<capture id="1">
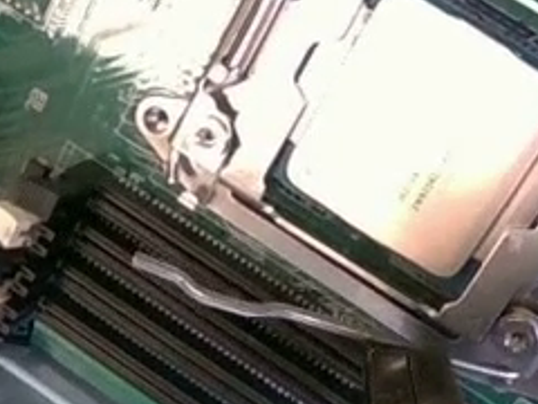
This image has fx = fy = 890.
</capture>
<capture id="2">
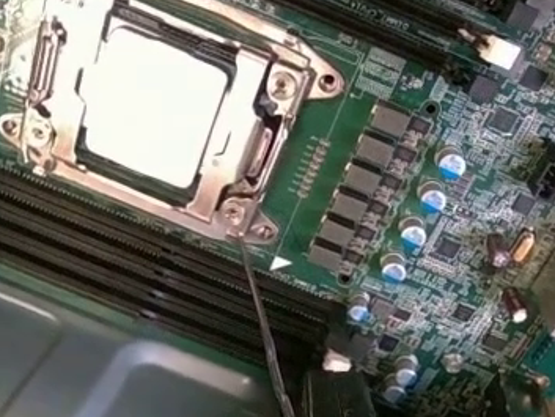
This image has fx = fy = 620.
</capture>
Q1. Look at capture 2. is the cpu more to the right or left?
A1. left

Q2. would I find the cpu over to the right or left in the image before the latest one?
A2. right

